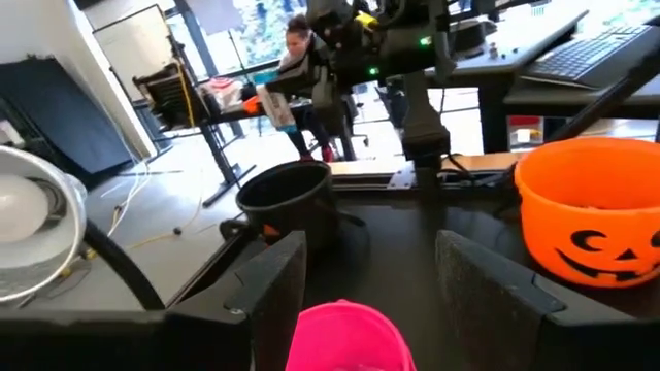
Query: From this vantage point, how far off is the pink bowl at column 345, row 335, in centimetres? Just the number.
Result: 34.2
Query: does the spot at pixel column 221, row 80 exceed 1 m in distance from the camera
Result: Yes
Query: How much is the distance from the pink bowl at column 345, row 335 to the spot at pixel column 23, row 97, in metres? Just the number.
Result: 5.111
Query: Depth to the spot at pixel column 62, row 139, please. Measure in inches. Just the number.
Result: 161.5
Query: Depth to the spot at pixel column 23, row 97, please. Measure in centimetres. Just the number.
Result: 379.6
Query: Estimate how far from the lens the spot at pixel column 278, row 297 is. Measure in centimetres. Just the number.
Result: 7.1
